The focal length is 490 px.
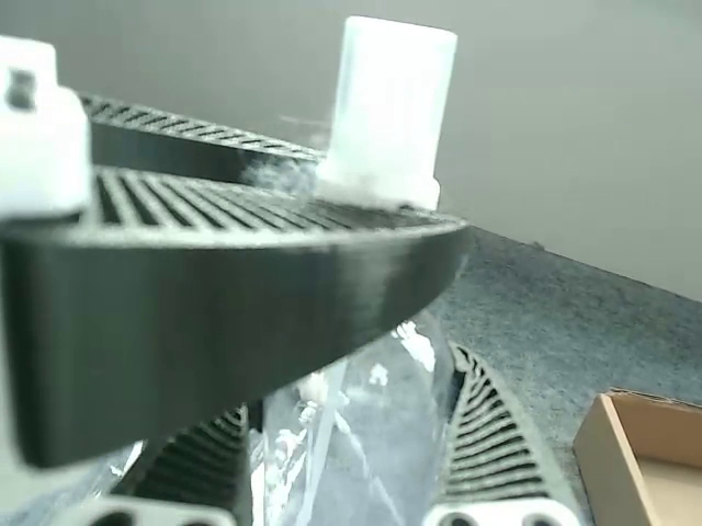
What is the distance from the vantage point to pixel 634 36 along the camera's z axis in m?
0.357

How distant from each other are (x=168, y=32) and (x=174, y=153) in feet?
1.623

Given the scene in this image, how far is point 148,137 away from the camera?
8.2 centimetres

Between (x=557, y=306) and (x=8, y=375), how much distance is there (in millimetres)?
383

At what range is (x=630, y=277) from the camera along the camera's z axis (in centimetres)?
43.8

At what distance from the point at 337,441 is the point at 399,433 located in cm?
1.3

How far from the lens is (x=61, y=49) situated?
0.563 m

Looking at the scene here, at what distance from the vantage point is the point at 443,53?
3.08 inches

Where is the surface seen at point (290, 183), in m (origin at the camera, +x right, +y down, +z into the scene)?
(-0.013, -0.015, 0.091)

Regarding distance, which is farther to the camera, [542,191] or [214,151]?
[542,191]

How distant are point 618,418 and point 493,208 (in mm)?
241

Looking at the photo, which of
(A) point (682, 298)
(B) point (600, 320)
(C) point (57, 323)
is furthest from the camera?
(A) point (682, 298)

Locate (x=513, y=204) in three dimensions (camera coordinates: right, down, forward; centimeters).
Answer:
(13.6, -5.4, 44.8)

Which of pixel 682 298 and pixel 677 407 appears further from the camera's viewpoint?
pixel 682 298

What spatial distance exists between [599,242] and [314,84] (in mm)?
296

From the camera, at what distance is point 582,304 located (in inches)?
15.20

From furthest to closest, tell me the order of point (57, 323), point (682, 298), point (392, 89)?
point (682, 298)
point (392, 89)
point (57, 323)

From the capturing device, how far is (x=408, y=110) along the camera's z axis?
0.079m

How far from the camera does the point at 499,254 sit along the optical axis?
42.8 cm

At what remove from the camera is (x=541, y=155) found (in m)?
0.420

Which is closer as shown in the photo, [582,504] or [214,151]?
[214,151]

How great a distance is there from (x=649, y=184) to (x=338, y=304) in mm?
422

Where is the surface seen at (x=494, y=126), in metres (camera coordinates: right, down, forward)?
(0.112, -0.117, 0.424)
